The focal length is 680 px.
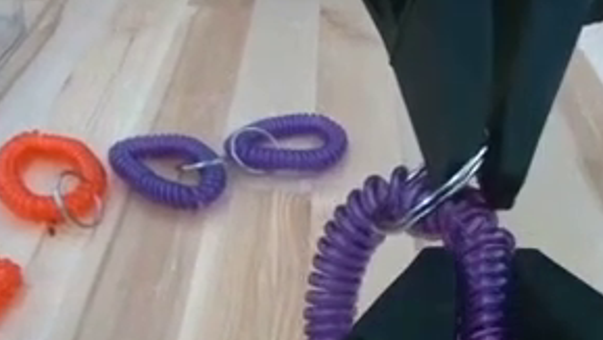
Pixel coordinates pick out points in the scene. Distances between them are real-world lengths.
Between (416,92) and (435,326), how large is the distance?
0.05 metres

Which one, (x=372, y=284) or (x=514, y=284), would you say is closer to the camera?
(x=514, y=284)

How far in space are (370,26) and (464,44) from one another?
36.8 cm

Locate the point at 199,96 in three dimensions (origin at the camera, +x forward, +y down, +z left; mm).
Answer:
(387, -40, 54)

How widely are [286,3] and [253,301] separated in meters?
0.28

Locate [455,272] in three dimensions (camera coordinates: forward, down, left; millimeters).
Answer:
(94, 14, -22)

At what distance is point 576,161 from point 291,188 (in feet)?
0.50

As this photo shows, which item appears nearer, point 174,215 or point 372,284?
point 372,284

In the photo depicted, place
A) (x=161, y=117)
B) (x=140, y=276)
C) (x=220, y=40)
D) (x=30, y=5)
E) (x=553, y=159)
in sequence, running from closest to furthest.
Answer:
(x=140, y=276), (x=553, y=159), (x=161, y=117), (x=220, y=40), (x=30, y=5)

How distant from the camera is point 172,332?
10.09 inches

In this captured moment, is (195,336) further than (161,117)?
No

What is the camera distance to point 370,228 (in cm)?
11.7

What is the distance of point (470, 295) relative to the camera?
0.333 feet

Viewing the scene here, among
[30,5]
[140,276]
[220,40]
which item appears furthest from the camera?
[30,5]

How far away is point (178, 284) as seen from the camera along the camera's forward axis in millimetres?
275

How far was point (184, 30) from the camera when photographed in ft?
1.49

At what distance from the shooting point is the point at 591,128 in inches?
14.47

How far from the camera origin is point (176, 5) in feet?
1.59

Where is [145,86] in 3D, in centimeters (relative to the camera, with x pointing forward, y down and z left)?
(39.6, -4.6, 8.4)

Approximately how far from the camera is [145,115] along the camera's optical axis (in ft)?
1.22

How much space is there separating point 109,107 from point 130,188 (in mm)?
72

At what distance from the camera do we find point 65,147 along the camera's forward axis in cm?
33.0
